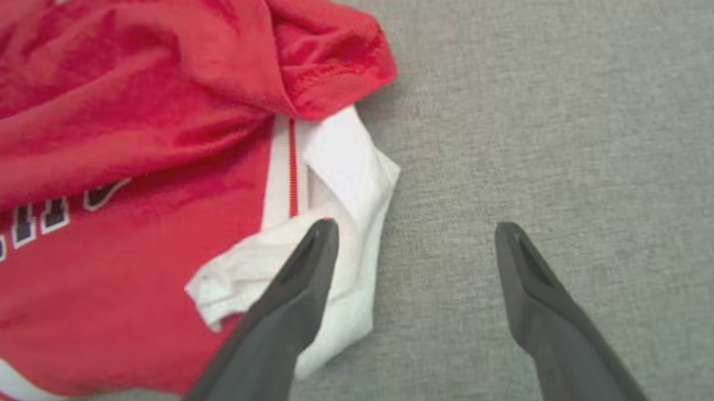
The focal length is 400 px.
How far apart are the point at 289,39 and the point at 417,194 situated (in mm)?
76

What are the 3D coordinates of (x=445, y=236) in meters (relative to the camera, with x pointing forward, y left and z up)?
(0.145, -0.033, -0.014)

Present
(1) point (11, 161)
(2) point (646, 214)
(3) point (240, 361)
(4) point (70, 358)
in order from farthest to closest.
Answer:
(1) point (11, 161), (4) point (70, 358), (2) point (646, 214), (3) point (240, 361)

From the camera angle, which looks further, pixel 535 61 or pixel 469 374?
pixel 535 61

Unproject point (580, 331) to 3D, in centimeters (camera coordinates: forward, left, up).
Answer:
(6.8, -4.1, -2.4)

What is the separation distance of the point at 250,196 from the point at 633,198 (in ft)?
0.479

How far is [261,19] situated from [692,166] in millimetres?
172

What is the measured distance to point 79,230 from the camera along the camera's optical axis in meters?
0.180

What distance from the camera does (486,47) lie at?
16.7cm

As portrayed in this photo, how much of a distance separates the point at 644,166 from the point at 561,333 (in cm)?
10.3

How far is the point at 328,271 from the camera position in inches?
3.81

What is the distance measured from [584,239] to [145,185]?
0.179 metres

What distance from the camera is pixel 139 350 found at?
0.490 feet

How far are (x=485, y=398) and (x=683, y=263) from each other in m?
0.083

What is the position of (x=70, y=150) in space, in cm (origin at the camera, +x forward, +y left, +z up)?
(17.3, 11.8, 2.1)

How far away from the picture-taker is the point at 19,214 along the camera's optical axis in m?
0.187

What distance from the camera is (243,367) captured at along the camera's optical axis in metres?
0.069

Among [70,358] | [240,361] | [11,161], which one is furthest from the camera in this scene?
[11,161]

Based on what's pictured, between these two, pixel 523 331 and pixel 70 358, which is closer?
pixel 523 331

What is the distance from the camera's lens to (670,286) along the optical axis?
12.2 cm

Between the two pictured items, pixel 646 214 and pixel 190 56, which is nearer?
pixel 646 214

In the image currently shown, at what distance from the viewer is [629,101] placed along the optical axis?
0.144 metres

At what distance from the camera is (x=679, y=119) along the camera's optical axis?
0.138 meters
